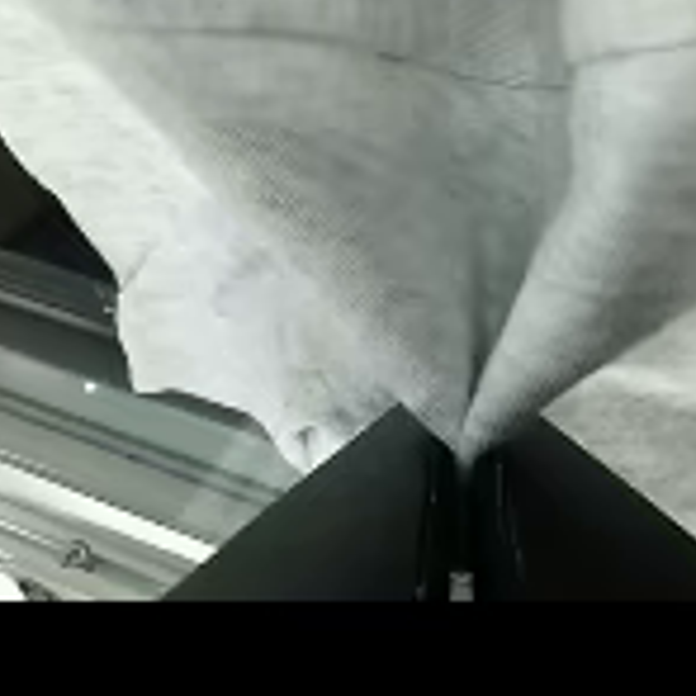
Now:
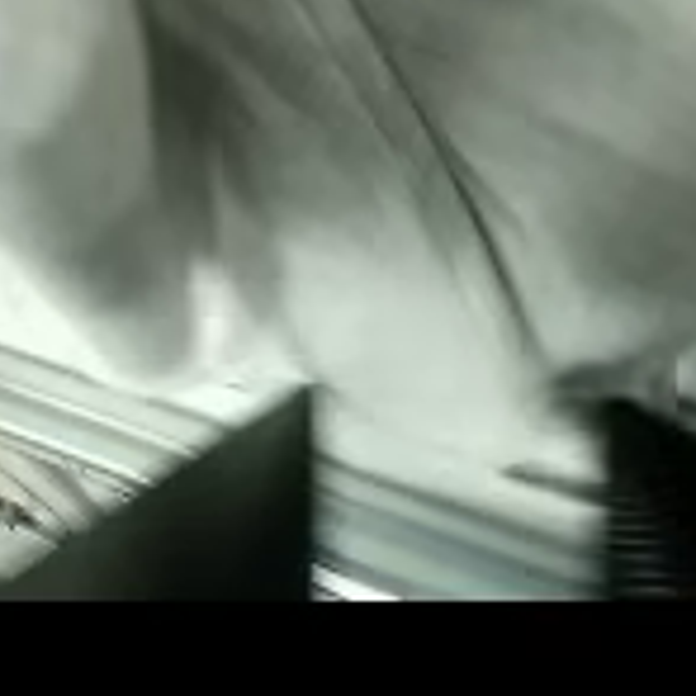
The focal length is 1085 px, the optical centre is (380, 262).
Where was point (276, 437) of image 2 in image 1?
on the gripper
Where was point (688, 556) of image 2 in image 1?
on the gripper
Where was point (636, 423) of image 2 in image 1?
on the gripper
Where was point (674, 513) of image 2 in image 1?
on the gripper
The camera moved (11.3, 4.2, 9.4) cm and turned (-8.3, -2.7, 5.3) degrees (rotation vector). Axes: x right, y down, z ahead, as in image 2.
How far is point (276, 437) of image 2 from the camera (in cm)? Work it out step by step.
Match in image 1: it moves with the camera, so can't triangulate
Depth ≈ 14.6 cm
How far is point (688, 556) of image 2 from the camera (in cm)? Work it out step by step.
Match in image 1: it moves with the camera, so can't triangulate
Depth ≈ 12.8 cm
